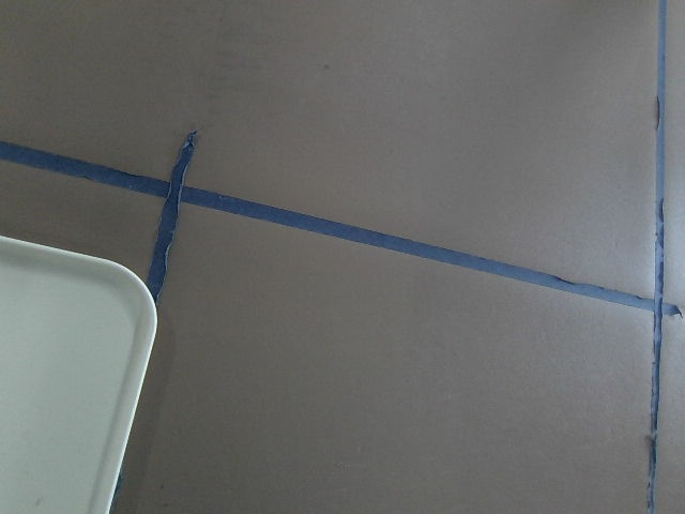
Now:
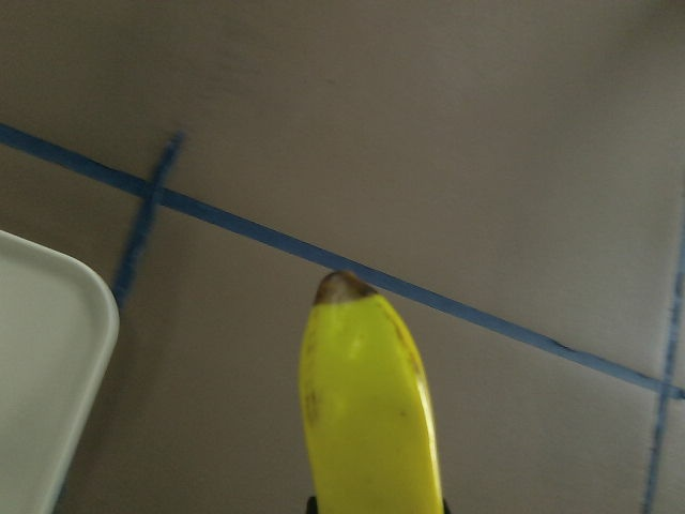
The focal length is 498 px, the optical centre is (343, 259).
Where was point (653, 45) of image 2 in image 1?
out of view
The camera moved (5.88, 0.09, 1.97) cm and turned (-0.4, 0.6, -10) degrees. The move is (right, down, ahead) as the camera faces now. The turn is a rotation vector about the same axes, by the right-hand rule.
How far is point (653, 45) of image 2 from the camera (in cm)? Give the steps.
In image 1: out of view, so can't triangulate
Depth: about 46.9 cm
